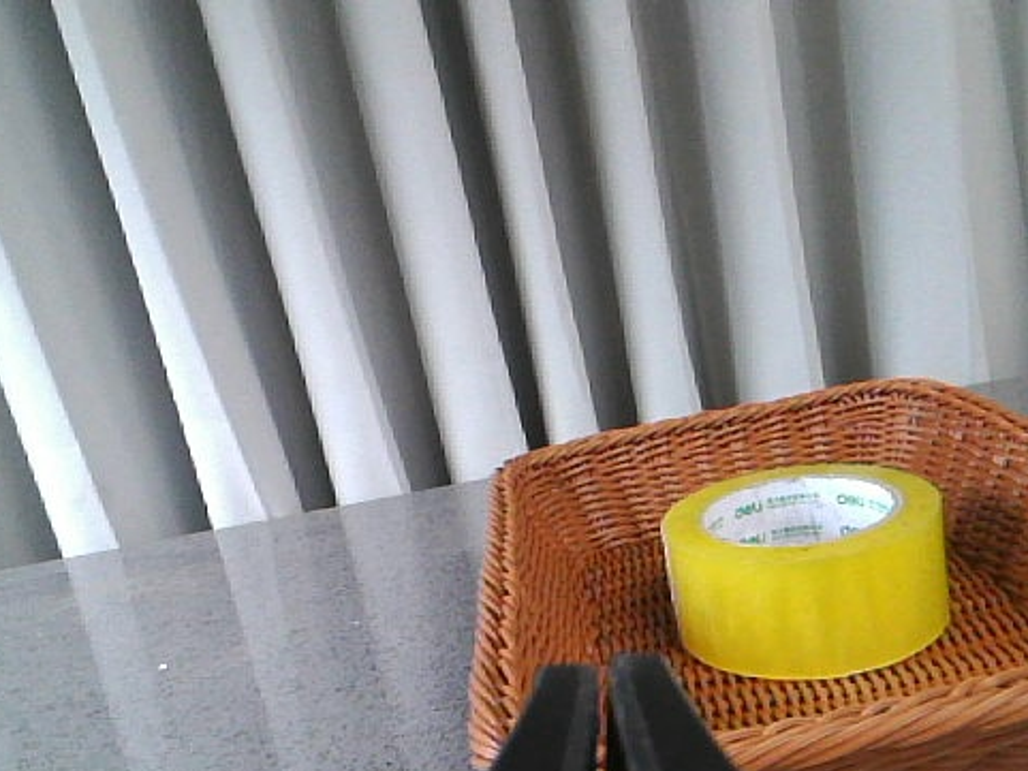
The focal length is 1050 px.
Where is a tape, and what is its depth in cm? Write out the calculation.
Position in the image: (804, 571)
Edge pixels: (669, 586), (946, 561)
Apparent size = √((946 − 669)² + (586 − 561)²) = 278 px
Physical size ≈ 10.8 cm
Depth = focal length × physical size / apparent size = 1050 × 10.8 / 278 = 40.8 cm
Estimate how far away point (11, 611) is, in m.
0.681
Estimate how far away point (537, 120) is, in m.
0.726
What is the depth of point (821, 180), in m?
0.773
